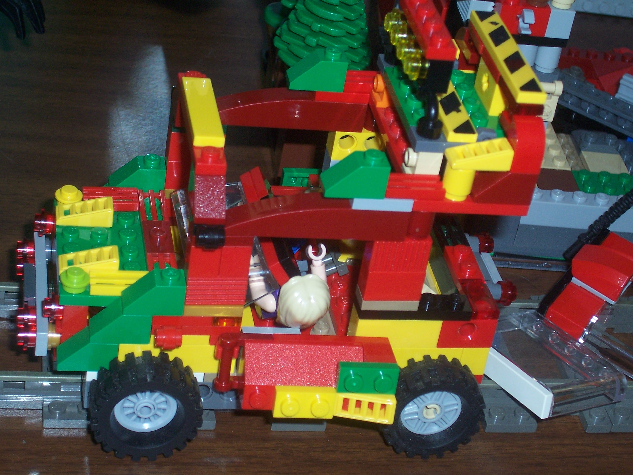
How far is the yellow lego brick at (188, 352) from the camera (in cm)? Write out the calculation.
Edges: (117, 356), (219, 360)
Real size ≈ 2.8 cm
Size in pixels = √((219 − 117)² + (360 − 356)²) = 102 px
Focal length ≈ 1500 px
Distance from the camera = focal length × real size / size in pixels = 1500 × 2.8 / 102 = 41.2 cm
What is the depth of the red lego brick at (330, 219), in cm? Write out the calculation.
Edges: (226, 212), (411, 217)
Real size ≈ 4.8 cm
Size in pixels = √((411 − 226)² + (217 − 212)²) = 185 px
Distance from the camera = focal length × real size / size in pixels = 1500 × 4.8 / 185 = 38.9 cm
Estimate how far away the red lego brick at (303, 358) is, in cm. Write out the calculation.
Edges: (244, 360), (363, 360)
Real size ≈ 3.2 cm
Size in pixels = 363 − 244 = 119 px
Distance from the camera = focal length × real size / size in pixels = 1500 × 3.2 / 119 = 40.3 cm
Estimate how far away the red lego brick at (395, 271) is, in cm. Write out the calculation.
Edges: (360, 267), (426, 267)
Real size ≈ 1.8 cm
Size in pixels = 426 − 360 = 66 px
Distance from the camera = focal length × real size / size in pixels = 1500 × 1.8 / 66 = 40.9 cm
